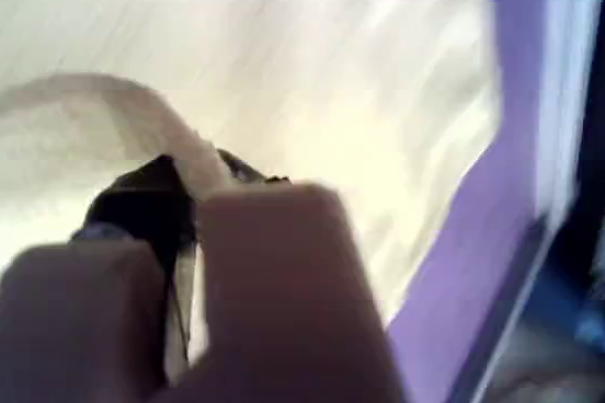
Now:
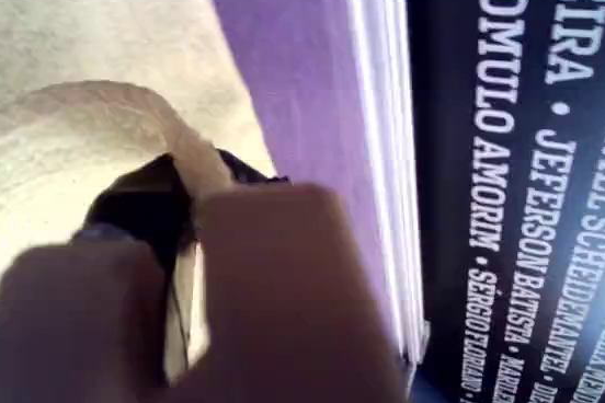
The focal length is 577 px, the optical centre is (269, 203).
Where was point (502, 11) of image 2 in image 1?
out of view
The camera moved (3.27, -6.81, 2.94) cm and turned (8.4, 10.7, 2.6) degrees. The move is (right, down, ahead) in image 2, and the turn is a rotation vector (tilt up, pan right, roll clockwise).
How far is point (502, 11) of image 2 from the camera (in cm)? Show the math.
Match in image 1: out of view, so can't triangulate
Depth ~ 35.9 cm
